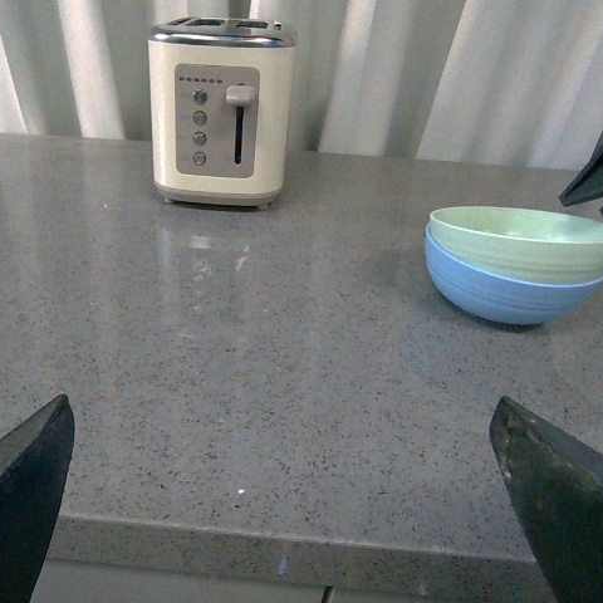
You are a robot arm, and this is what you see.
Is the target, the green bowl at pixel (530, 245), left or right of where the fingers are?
right

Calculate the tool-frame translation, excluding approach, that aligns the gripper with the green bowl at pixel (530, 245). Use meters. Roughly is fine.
0.19 m to the right / 0.06 m down

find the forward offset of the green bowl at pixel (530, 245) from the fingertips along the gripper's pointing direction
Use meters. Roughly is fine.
0.23 m

